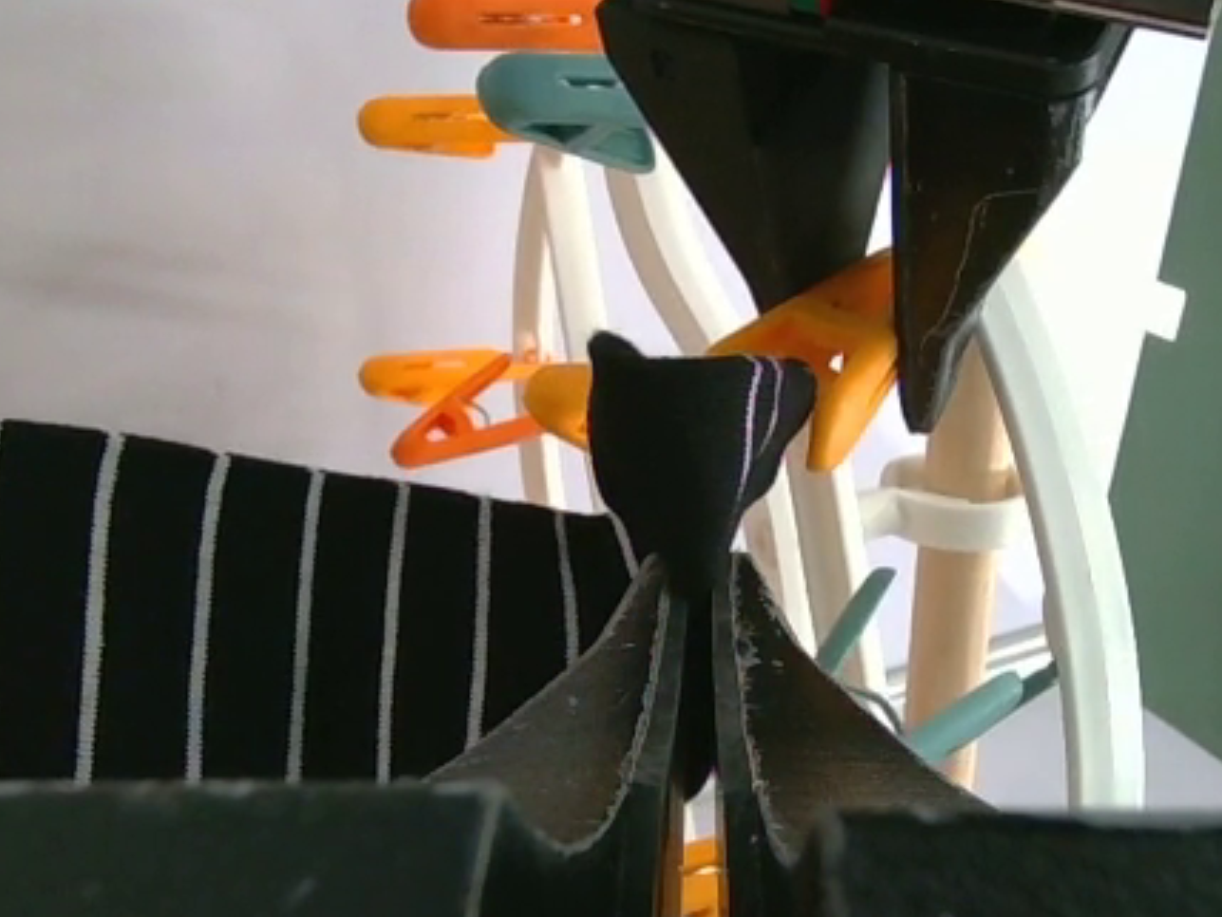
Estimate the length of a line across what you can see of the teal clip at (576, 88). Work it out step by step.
Physical size ≈ 1.9 cm
Endpoints: (557, 147), (588, 55)
Size in the image = √((588 - 557)² + (147 - 55)²) = 97 px
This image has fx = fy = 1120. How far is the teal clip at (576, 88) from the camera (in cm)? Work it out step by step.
Distance from the camera = focal length × physical size / size in the image = 1120 × 1.9 / 97 = 21.9 cm
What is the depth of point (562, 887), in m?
0.04
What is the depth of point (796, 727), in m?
0.09
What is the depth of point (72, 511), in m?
0.20
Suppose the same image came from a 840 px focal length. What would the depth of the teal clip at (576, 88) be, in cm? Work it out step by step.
Distance from the camera = focal length × physical size / size in the image = 840 × 1.9 / 97 = 16.5 cm
